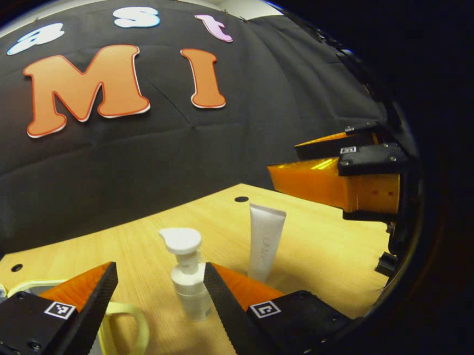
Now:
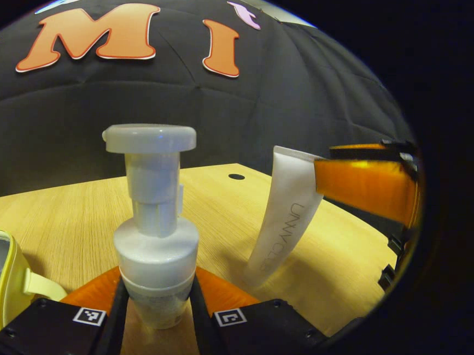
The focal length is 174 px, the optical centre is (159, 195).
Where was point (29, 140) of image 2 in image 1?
[60, 197]
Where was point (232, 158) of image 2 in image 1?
[234, 180]
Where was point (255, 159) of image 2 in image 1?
[255, 176]
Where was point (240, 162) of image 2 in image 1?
[242, 182]
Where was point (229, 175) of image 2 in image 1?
[235, 199]
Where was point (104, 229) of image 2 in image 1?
[145, 264]
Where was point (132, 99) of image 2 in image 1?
[140, 151]
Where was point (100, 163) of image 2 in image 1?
[124, 209]
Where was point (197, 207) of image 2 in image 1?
[211, 236]
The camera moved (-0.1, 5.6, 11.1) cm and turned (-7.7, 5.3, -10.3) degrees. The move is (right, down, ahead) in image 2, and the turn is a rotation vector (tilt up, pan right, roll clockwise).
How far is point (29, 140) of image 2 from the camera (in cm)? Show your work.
Same point in image 1: (60, 197)
Lens distortion: too large to triangulate
Depth: about 37.6 cm
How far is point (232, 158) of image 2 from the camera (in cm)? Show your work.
Same point in image 1: (234, 180)
Lens distortion: too large to triangulate
Depth: about 69.2 cm
